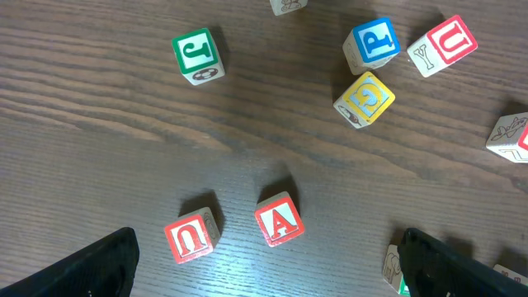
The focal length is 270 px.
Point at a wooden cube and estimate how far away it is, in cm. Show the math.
Location: (193, 233)
Endpoints: (169, 245), (216, 226)
Apparent span = sqrt((216 - 169)^2 + (245 - 226)^2) = 51 px
Physical span ≈ 3.7 cm
Distance from the camera = focal length * physical span / apparent span = 270 * 3.7 / 51 = 19.6 cm
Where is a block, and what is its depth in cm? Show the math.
Location: (448, 42)
Endpoints: (431, 29), (452, 64)
Apparent span = sqrt((452 - 431)^2 + (64 - 29)^2) = 41 px
Physical span ≈ 3.1 cm
Distance from the camera = focal length * physical span / apparent span = 270 * 3.1 / 41 = 20.4 cm
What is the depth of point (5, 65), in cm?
23.7
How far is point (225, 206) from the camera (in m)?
0.229
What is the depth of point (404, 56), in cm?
23.1
